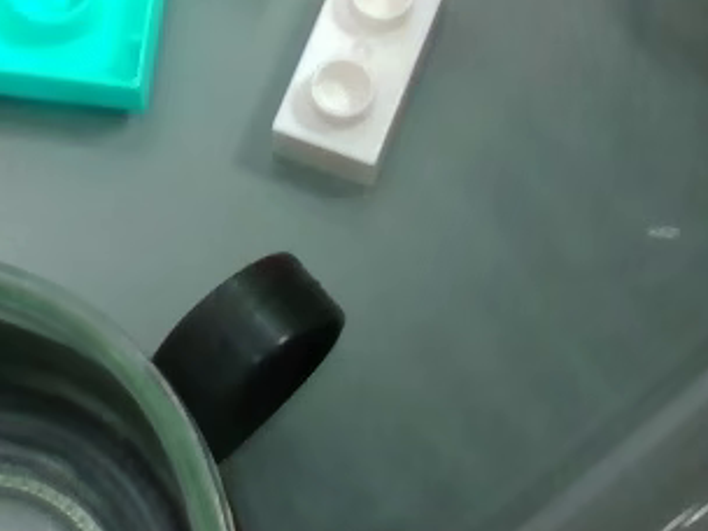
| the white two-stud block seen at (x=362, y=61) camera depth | 200 millimetres |
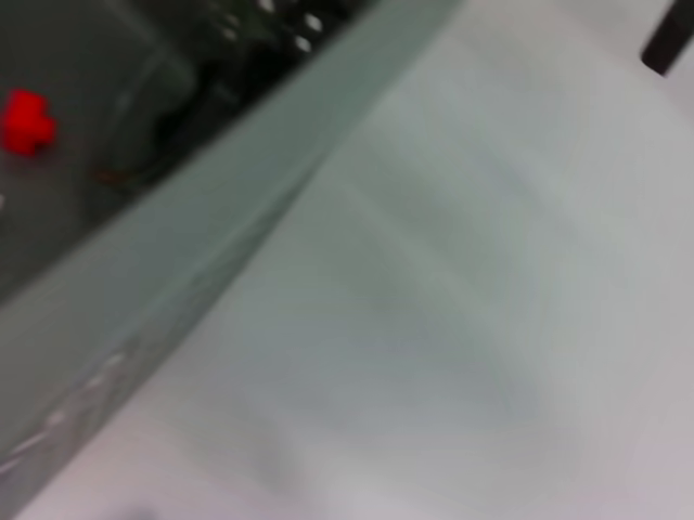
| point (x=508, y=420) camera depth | 274 millimetres |
